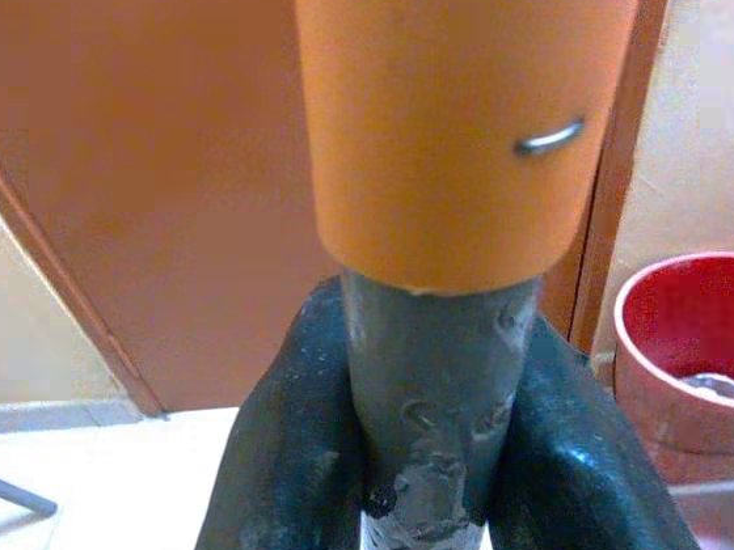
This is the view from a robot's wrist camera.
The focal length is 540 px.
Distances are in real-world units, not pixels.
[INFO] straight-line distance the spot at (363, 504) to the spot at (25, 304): 97 cm
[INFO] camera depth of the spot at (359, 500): 7 cm
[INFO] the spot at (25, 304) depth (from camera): 86 cm
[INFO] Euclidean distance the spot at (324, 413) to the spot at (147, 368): 98 cm
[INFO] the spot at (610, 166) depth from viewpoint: 68 cm
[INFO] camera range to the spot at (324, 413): 6 cm
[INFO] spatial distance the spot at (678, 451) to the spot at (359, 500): 76 cm
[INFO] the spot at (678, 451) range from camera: 68 cm
